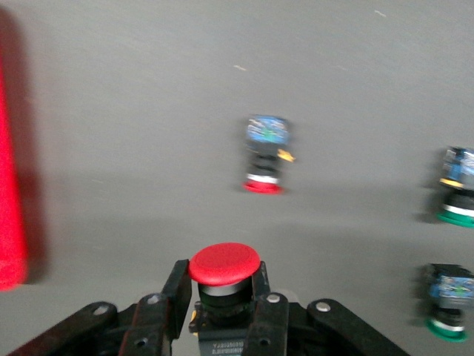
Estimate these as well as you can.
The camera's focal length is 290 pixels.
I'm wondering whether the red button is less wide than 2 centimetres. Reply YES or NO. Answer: NO
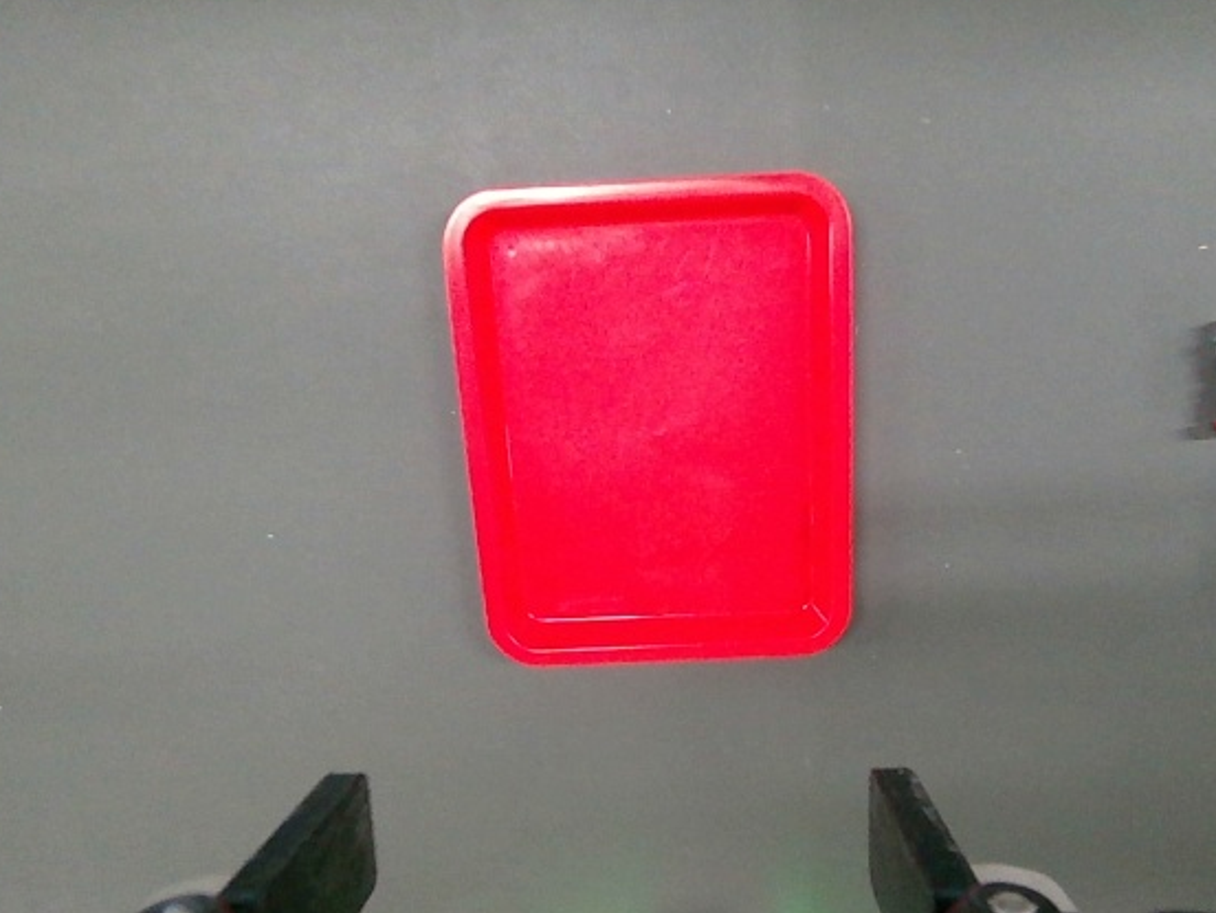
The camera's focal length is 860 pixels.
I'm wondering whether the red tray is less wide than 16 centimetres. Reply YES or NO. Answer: NO
